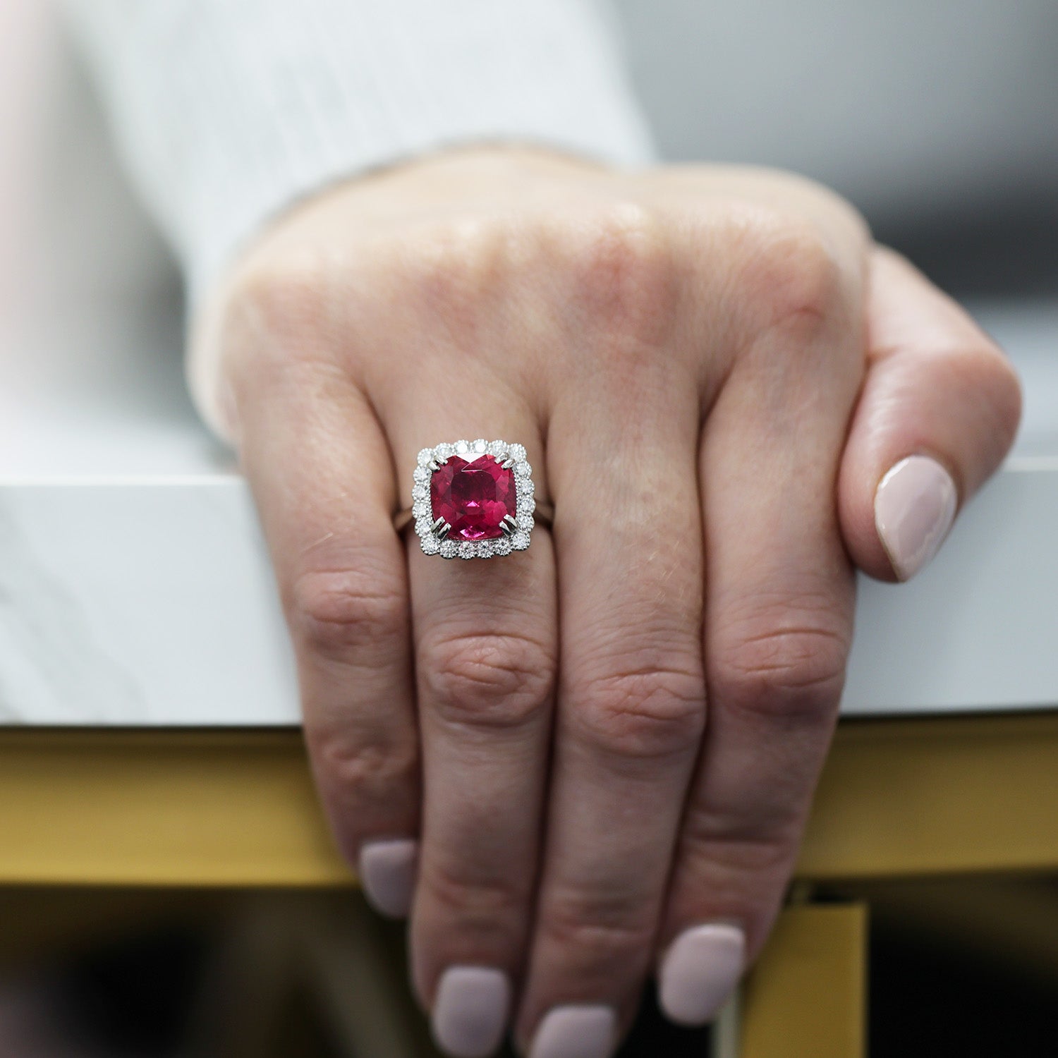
[INFO] the spot at pixel (873,829) → the pink gemstone located at (473,496) length: 7.3 centimeters.
[INFO] the pink gemstone located at (473,496) camera distance: 14.1 centimeters.
[INFO] the ring located at (473,499) z-depth: 14.1 centimeters.
[INFO] the spot at pixel (91,862) z-depth: 16.5 centimeters.
[INFO] the spot at pixel (17,757) camera range: 16.4 centimeters.
[INFO] sensor-to-spot at pixel (873,829) distance: 16.2 centimeters.
